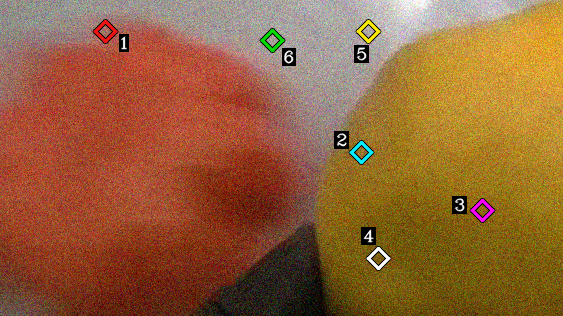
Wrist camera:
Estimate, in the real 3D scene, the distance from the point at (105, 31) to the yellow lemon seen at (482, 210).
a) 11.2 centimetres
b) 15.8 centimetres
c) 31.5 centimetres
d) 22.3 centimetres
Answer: b
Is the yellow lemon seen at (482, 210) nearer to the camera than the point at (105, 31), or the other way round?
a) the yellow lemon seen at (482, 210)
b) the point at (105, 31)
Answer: a
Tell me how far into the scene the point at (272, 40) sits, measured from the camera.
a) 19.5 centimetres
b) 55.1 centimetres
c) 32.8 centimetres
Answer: a
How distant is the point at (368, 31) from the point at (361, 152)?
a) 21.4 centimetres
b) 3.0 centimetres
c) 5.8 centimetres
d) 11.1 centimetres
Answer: d
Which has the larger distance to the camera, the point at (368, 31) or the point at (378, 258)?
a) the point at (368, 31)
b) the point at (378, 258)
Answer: a
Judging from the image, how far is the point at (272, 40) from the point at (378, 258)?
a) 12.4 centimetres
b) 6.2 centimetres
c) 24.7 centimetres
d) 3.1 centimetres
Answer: a
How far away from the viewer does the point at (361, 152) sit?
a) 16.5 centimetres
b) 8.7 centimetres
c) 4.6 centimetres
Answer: b
